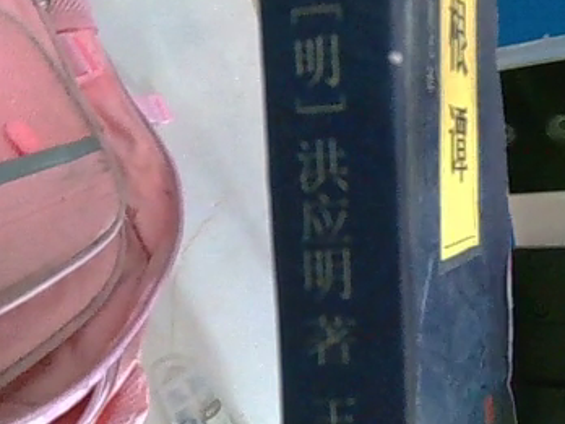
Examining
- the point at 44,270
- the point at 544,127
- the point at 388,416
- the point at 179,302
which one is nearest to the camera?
the point at 388,416

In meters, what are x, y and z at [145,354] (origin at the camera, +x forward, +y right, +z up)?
(0.442, -0.092, -0.097)

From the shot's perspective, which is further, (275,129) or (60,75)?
(60,75)

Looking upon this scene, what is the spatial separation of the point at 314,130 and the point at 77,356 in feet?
0.985

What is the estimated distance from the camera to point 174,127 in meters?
0.567

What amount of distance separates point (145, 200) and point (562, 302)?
0.283 meters

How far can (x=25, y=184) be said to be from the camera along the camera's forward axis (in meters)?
0.329

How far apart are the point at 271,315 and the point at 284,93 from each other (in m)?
0.538

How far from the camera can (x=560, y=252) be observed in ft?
0.607

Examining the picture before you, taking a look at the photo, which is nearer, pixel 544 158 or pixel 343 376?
pixel 343 376

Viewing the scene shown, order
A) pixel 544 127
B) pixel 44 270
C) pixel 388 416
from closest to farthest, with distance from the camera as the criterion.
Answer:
pixel 388 416
pixel 544 127
pixel 44 270

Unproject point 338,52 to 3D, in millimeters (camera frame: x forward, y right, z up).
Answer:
(47, 4, 12)

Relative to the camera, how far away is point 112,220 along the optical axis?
36.9 cm

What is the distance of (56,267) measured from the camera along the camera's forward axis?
0.324 metres

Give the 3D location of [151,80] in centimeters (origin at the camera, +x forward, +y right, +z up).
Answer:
(56.6, -11.0, 11.2)

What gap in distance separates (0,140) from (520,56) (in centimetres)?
25.5

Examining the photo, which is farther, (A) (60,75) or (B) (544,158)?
(A) (60,75)

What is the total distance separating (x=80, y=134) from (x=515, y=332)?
0.270m

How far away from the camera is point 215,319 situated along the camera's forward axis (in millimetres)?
512

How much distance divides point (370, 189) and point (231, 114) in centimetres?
61.3

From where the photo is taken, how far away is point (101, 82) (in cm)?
41.7

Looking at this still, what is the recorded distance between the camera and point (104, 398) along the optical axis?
31.9cm

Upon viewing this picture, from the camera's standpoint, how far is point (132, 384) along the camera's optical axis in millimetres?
344
